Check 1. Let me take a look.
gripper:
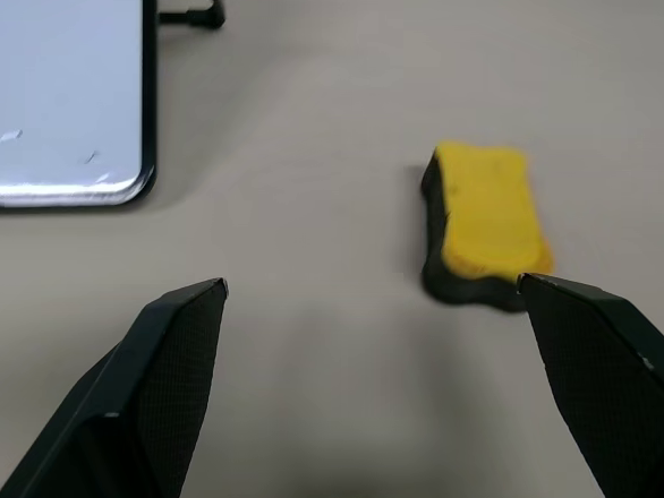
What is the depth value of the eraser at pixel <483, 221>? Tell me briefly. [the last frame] It's roughly 5.9 in from the lens.
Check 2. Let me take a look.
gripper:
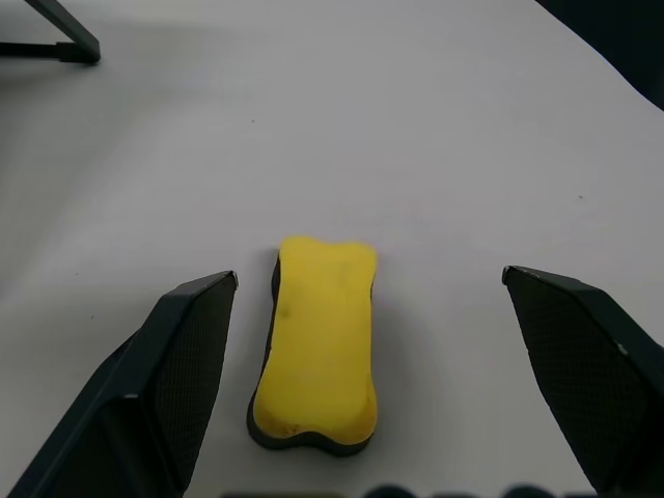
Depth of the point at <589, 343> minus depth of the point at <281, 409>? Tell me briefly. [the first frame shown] My estimate is -1.6 in.
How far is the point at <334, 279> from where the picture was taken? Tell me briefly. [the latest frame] 5.3 in or so.
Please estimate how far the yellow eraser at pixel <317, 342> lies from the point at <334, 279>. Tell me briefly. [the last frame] Around 0.9 in.
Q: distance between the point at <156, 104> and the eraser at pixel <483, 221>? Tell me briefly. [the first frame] Somewhere around 5.1 in.
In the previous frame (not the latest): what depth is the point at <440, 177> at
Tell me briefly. 6.5 in, roughly.
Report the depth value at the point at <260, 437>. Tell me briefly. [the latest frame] Depth: 4.5 in.
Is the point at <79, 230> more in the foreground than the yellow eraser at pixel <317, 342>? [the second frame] No.
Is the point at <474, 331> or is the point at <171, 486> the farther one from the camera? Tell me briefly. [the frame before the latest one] That would be the point at <474, 331>.
